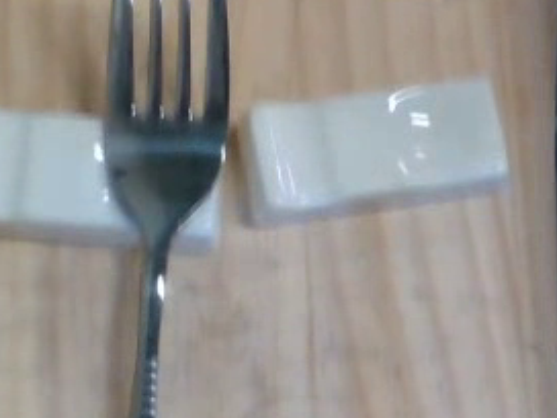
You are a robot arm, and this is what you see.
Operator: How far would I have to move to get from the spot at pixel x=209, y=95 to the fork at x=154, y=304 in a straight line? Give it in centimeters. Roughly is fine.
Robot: Straight line: 6 centimeters.
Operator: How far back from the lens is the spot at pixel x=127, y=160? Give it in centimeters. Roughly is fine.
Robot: I'd say 35 centimeters.
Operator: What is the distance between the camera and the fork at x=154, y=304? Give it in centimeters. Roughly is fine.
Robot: Estimated at 34 centimeters.
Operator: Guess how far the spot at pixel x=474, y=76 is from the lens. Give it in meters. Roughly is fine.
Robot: 0.39 meters from the camera.
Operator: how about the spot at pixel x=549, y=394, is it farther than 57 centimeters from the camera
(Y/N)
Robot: N
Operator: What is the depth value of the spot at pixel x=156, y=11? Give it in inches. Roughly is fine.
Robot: 14 inches, roughly.
